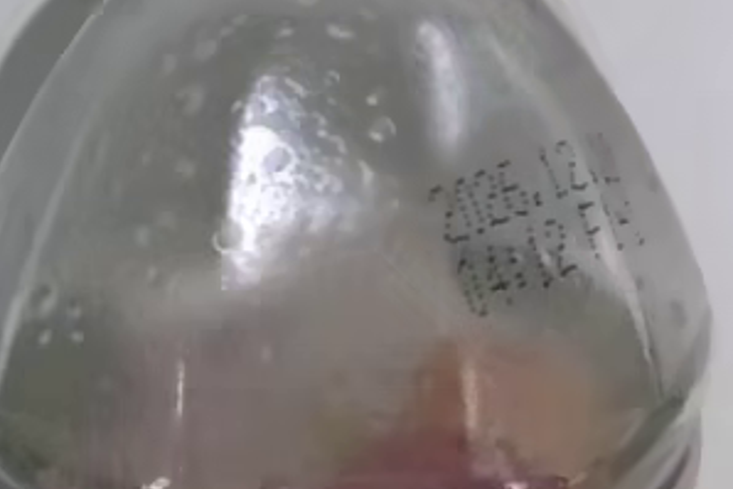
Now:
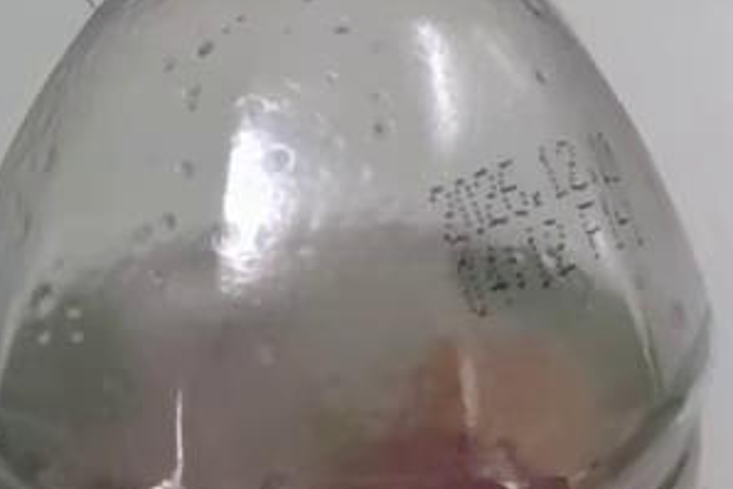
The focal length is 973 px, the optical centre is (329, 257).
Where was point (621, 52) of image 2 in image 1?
out of view
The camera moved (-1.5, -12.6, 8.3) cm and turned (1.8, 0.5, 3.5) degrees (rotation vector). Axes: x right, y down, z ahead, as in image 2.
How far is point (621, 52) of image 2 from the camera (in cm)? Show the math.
Same point in image 1: out of view, so can't triangulate
Depth ≈ 54.8 cm
